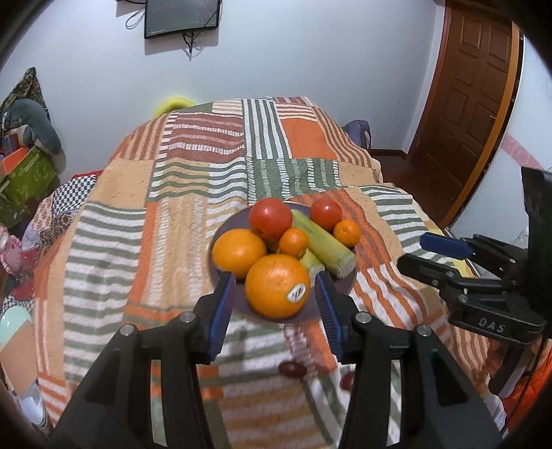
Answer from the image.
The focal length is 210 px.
Q1. Depth to the large stickered orange, please.
A1. about 7.5 inches

Q2. how wide the big tomato is?
A2. about 1.8 inches

Q3. What's the range from the camera to the striped patchwork blanket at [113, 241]?
A3. about 10.0 inches

Q4. Camera-to-small mandarin range?
A4. about 8.8 inches

